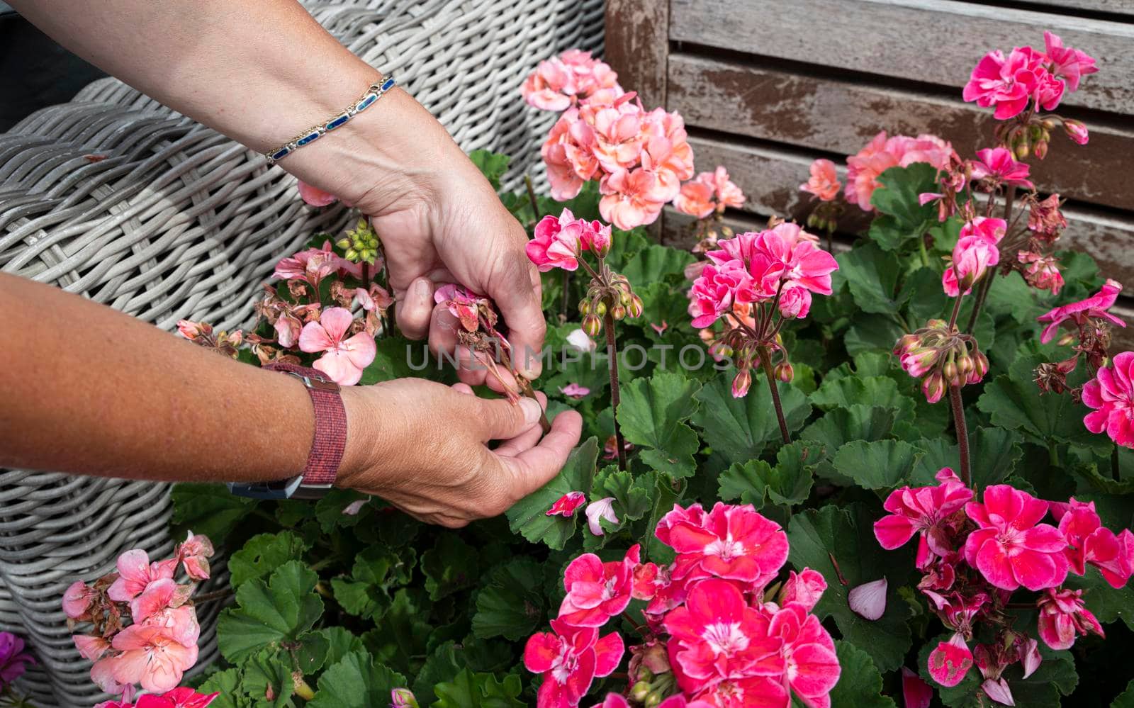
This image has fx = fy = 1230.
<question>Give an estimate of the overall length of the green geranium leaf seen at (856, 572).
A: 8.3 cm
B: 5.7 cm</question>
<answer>A</answer>
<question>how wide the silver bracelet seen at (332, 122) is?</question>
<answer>0.5 cm</answer>
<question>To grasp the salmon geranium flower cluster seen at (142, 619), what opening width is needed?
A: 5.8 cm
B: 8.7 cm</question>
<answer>B</answer>
